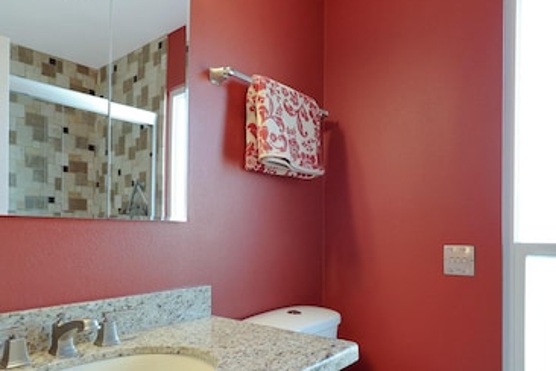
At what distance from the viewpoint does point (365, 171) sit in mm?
1790

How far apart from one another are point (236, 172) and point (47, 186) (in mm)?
649

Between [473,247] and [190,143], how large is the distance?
1095 mm

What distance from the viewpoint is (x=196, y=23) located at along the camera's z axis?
1373 millimetres

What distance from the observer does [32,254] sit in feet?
3.00

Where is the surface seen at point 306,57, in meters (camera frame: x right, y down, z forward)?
(0.13, -0.57, 1.88)

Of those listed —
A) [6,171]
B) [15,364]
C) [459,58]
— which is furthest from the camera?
[459,58]

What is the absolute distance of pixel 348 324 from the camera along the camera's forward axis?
69.2 inches

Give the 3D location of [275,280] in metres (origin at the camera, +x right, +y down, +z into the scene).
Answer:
(-0.01, 0.39, 1.59)

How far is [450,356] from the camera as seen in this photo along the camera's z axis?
1484 millimetres

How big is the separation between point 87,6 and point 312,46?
1062 millimetres

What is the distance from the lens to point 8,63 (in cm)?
94

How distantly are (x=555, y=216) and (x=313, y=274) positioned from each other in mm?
958

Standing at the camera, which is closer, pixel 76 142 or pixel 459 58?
pixel 76 142

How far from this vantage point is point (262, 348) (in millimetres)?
868

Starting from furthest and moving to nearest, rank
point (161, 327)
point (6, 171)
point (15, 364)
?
point (161, 327) → point (6, 171) → point (15, 364)

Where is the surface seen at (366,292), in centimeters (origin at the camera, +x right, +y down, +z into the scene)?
(40, 48, 173)

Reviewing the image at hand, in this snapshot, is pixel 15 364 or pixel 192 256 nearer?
pixel 15 364

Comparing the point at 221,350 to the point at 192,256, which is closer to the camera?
the point at 221,350

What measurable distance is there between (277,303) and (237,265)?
0.91 feet

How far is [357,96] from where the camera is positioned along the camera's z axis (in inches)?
73.1

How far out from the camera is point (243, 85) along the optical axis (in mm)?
1529

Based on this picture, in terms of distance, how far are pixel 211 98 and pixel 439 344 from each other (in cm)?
127
